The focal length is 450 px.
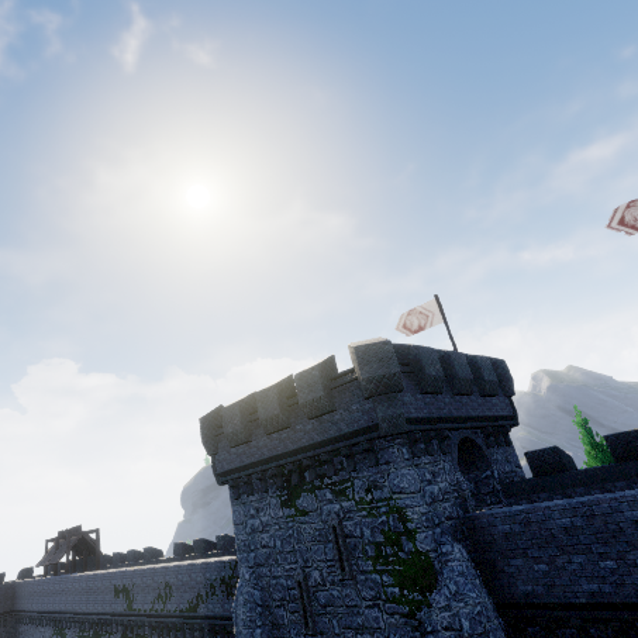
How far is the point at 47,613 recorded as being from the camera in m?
40.9

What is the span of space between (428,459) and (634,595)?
6.19 metres

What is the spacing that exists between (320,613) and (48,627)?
126ft

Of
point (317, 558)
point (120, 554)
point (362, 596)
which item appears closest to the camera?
point (362, 596)

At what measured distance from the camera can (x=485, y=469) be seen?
2061cm

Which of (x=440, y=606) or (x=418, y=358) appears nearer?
(x=440, y=606)

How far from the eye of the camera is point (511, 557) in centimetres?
1616

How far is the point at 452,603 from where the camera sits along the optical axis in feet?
47.8

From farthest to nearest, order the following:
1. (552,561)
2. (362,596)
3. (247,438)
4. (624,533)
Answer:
(247,438) → (362,596) → (552,561) → (624,533)

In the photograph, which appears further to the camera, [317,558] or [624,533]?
[317,558]

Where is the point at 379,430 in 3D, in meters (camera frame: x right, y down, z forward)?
(1.96, 3.81, 16.22)

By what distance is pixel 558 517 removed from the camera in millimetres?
15414

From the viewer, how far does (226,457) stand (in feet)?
70.6

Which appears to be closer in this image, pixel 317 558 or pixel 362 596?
pixel 362 596

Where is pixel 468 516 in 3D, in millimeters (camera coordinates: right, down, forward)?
(5111, 6923, 17223)

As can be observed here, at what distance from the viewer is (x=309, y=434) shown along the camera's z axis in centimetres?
1824

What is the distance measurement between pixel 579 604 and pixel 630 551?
88.5 inches

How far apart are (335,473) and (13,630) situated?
5135cm

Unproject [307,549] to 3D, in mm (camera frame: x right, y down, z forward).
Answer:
(-584, 8886, 18227)

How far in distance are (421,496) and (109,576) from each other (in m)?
29.3

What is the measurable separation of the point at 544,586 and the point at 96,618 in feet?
111

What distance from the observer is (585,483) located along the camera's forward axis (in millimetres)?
18265

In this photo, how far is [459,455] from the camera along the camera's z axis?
832 inches
